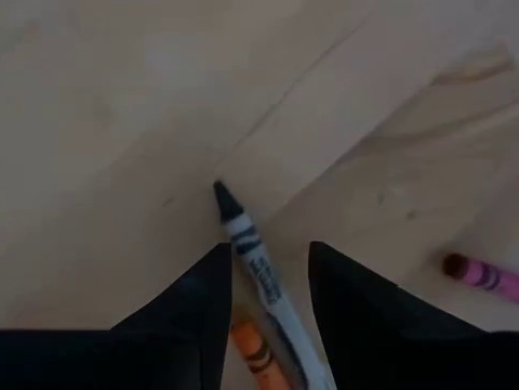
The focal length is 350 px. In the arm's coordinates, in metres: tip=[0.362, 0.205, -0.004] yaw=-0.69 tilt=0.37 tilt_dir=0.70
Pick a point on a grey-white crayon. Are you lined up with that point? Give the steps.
Grey-white crayon: at (258, 272)
Going straight down, the gripper lands at: (268, 256)
Offset right in the picture ≈ -0.003 m
Offset up in the picture ≈ -0.005 m
Picture right, in the arm's axes = (cos(yaw), sin(yaw)) = (cos(-0.69), sin(-0.69)) = (0.771, -0.637)
Picture up, in the arm's axes = (-sin(yaw), cos(yaw)) = (0.637, 0.771)
Move = offset right × picture right + offset up × picture up = -0.003 × (0.771, -0.637) + (-0.005) × (0.637, 0.771) = (-0.005, -0.002) m
Target = tip + move = (0.362, 0.205) + (-0.005, -0.002) = (0.357, 0.203) m
Distance to move = √((-0.005)² + (-0.002)²) = 0.005 m
Lined up (within 0.02 m)? 0.005 < 0.02, so yes
